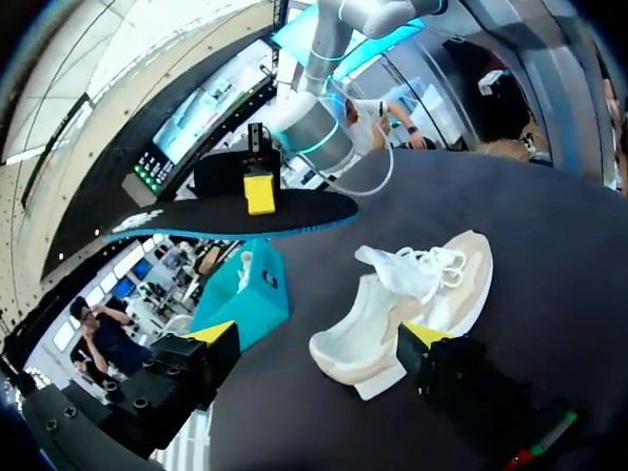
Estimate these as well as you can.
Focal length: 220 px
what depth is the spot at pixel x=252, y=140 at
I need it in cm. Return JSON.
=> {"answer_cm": 23.0}
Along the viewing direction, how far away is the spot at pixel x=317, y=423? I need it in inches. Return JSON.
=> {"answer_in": 10.1}
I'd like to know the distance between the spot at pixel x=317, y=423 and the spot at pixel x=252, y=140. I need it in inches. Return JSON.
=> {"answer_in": 16.1}
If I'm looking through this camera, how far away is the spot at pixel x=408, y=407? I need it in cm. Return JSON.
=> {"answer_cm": 20.0}
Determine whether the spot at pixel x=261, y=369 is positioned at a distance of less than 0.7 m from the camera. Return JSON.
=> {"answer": true}
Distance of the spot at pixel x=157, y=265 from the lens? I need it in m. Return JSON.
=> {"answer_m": 5.074}
